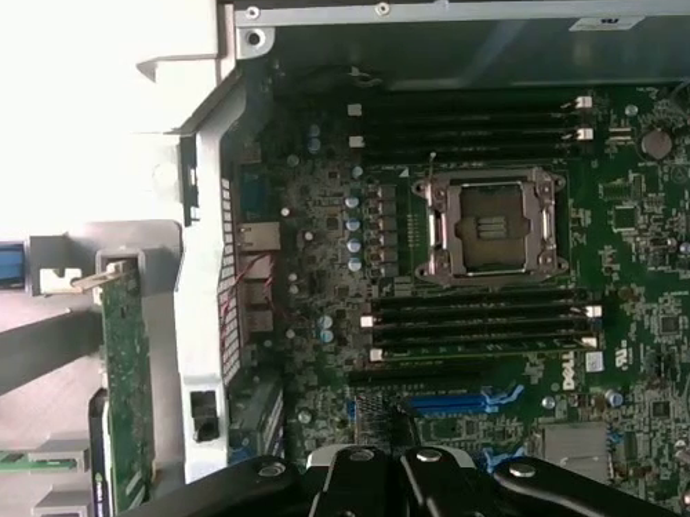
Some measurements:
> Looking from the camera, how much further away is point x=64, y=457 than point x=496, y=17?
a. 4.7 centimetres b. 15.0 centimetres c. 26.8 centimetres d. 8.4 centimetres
b
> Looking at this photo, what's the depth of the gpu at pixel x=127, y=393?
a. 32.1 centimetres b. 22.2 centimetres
a
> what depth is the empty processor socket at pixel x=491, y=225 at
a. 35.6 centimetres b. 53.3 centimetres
a
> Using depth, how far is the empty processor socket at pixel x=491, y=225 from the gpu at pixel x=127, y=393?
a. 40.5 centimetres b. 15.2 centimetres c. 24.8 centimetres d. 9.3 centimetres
c
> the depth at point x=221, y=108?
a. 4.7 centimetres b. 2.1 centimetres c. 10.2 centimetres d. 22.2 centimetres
d
